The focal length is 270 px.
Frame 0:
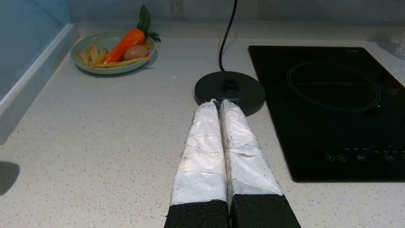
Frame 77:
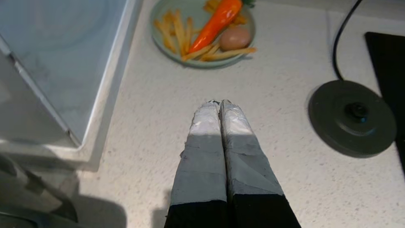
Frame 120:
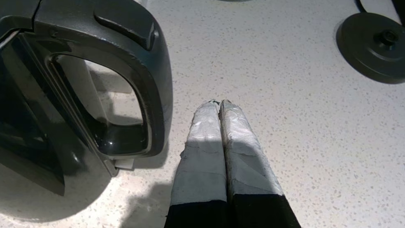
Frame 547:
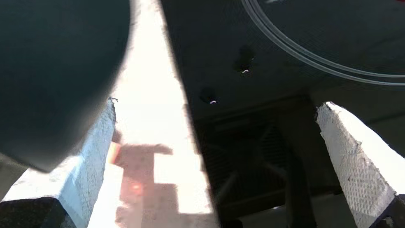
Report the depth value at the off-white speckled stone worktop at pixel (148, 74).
17.3 centimeters
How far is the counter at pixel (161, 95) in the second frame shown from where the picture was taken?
44.3 centimeters
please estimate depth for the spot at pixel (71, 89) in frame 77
29.8 centimeters
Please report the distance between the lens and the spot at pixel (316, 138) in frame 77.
43.3 centimeters
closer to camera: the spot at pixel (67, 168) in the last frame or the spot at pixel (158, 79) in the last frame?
The spot at pixel (67, 168) in the last frame
